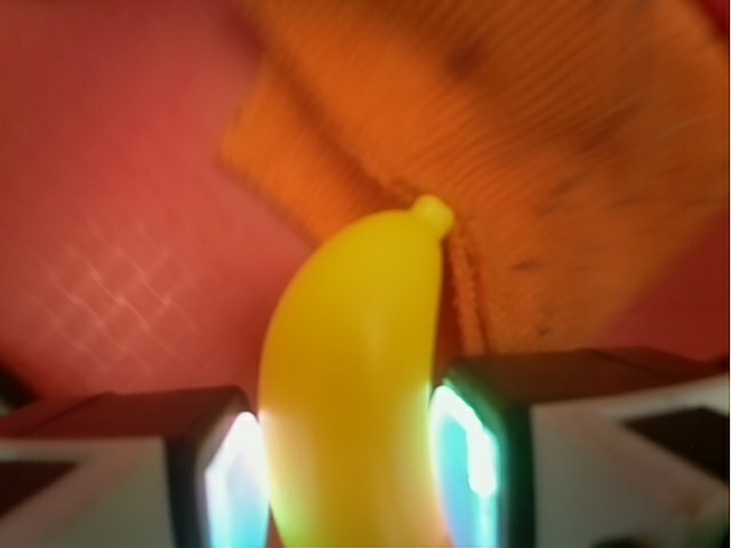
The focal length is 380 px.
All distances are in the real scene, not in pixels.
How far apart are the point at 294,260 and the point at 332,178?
21 mm

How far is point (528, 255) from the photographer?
6.9 cm

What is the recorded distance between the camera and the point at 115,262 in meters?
0.084

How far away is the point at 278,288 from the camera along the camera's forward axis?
0.281 ft

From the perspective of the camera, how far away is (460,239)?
7.0cm

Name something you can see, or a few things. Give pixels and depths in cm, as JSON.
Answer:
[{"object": "orange cloth", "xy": [514, 170], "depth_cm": 6.3}, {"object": "banana", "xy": [353, 388], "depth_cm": 6.7}]

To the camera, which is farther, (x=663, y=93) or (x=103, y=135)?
(x=103, y=135)

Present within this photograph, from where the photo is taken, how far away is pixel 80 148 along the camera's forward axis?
0.080 m

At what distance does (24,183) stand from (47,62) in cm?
2.8

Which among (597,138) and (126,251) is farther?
(126,251)

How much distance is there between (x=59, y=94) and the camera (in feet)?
0.256

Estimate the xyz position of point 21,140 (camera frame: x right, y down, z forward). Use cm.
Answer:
(-7.5, -3.2, 7.9)

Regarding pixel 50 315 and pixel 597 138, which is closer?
pixel 597 138

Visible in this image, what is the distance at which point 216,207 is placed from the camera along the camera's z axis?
0.271 feet

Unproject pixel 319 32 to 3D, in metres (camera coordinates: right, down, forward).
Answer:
(-0.005, -0.041, 0.061)

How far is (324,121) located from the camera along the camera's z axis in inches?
2.72

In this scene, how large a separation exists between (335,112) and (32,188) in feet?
0.237

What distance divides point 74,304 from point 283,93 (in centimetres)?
6.8
